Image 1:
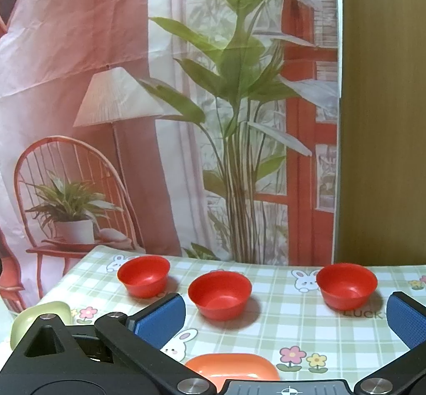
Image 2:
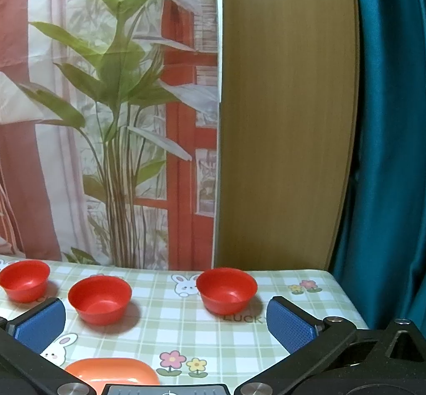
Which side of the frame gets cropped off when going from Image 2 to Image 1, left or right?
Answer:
right
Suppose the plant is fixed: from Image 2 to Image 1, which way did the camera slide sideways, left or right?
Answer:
left
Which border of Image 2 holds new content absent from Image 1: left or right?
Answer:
right
